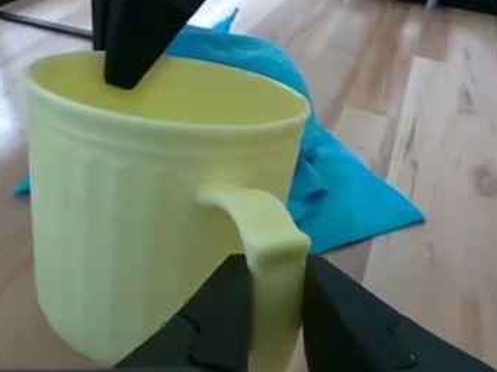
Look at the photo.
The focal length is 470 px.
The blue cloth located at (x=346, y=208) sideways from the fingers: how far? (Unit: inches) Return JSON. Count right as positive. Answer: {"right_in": 2.0}
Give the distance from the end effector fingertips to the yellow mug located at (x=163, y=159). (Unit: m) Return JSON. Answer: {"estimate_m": 0.039}
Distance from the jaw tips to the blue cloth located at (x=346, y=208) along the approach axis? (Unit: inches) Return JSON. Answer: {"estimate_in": 6.2}
